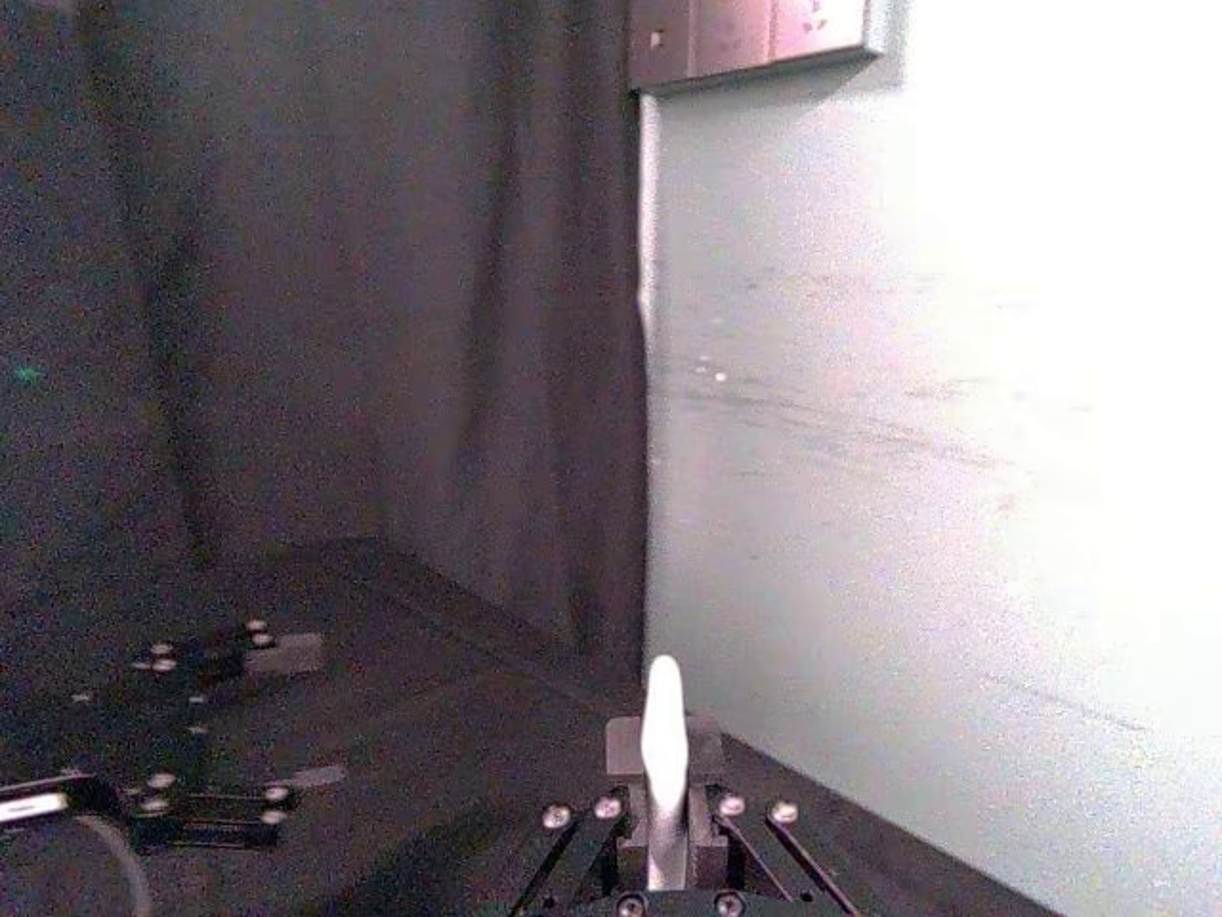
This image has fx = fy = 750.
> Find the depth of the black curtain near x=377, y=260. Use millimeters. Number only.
756
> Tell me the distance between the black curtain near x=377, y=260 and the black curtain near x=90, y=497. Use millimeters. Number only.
341
